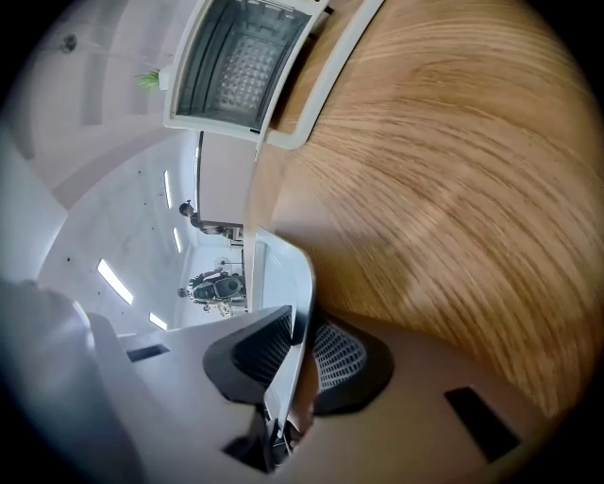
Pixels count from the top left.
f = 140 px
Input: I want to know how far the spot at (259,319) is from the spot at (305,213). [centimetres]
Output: 10.0 centimetres
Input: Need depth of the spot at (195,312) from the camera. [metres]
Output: 3.959 metres
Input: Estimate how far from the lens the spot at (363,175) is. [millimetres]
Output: 78 millimetres
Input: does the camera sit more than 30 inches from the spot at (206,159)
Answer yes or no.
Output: no
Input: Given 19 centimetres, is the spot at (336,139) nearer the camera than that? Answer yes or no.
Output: yes
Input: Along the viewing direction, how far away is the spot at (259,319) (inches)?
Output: 3.1 inches
